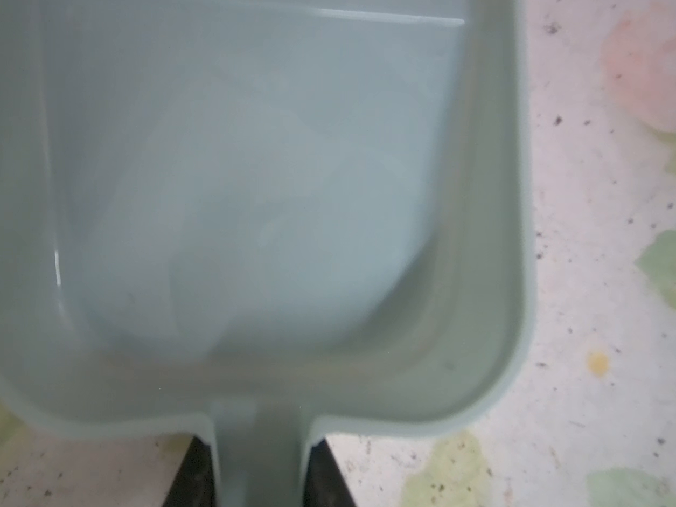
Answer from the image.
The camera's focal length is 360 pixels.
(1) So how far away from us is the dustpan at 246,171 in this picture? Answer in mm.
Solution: 92
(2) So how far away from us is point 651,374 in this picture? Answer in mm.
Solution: 146
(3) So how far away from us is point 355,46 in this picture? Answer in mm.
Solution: 98
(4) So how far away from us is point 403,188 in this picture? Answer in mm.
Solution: 106
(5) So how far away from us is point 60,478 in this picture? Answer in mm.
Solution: 88
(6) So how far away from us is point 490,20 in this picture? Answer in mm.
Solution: 112
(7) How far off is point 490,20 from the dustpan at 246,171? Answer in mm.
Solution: 81
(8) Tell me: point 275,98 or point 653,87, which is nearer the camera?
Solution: point 275,98
